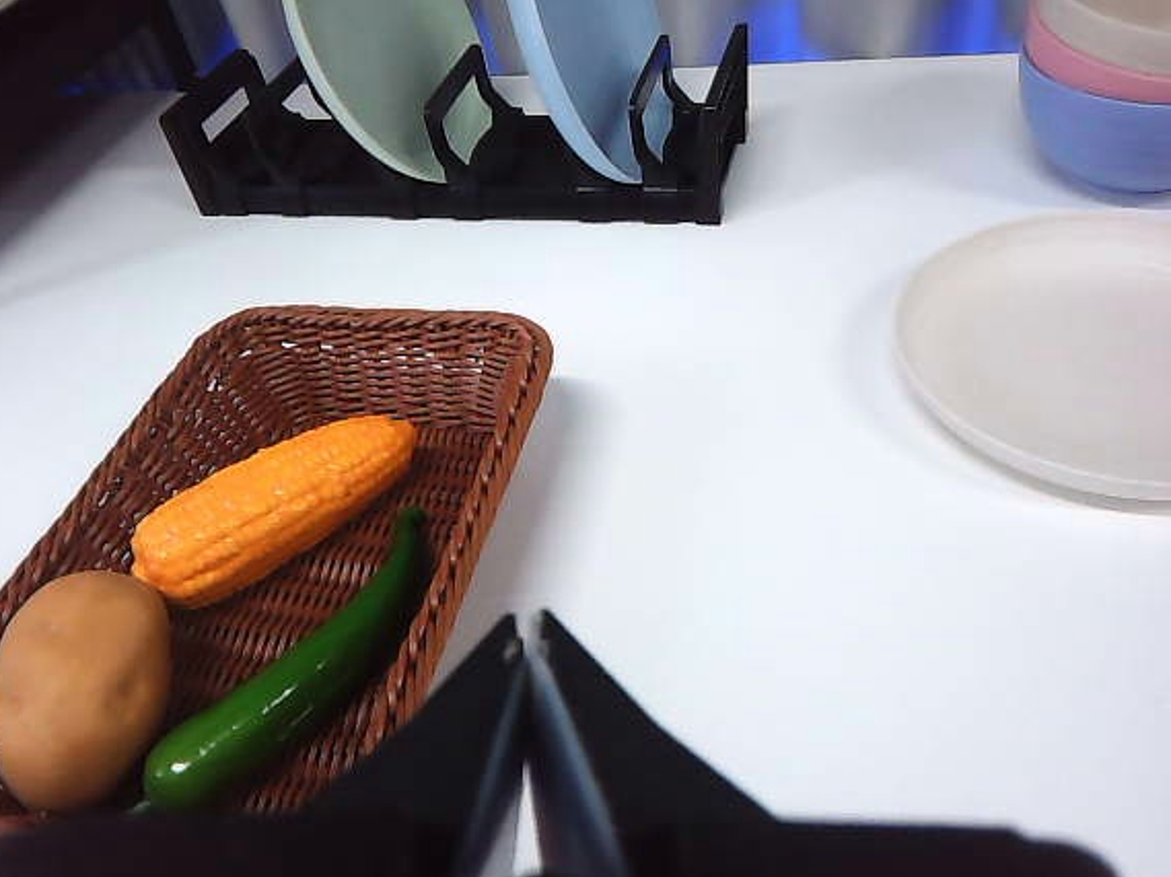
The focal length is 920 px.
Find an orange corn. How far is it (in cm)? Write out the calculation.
Position in the image: (270, 505)
Endpoints: (249, 455), (303, 552)
Size in the image = √((303 − 249)² + (552 − 455)²) = 111 px
Physical size ≈ 5.0 cm
Distance = focal length × physical size / size in the image = 920 × 5.0 / 111 = 41.4 cm
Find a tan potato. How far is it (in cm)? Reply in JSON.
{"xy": [77, 684], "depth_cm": 32.9}
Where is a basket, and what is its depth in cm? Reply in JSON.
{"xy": [472, 371], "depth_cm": 46.4}
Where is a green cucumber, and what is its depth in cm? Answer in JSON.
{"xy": [291, 688], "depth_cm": 34.5}
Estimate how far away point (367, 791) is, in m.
0.082
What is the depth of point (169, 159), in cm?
78.7
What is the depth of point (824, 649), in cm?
37.4
